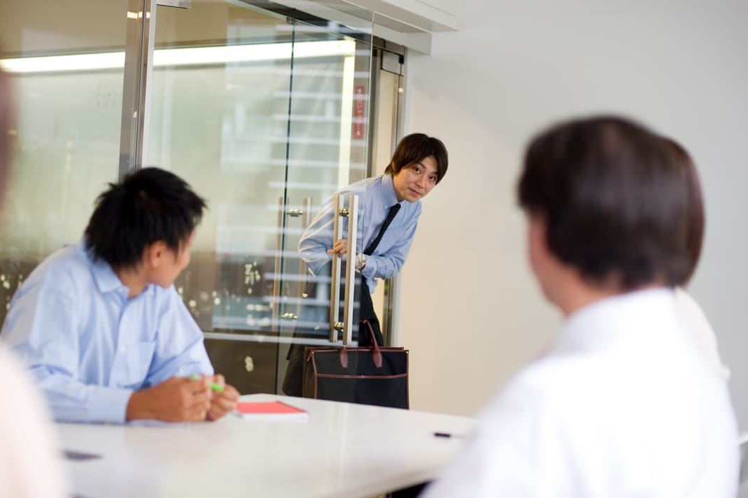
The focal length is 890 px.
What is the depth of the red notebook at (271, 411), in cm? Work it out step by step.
Endpoints: (234, 410), (305, 411)
Real size ≈ 18.7 cm
Size in the image = √((305 − 234)² + (411 − 410)²) = 71 px
Distance = focal length × real size / size in the image = 890 × 18.7 / 71 = 234.4 cm
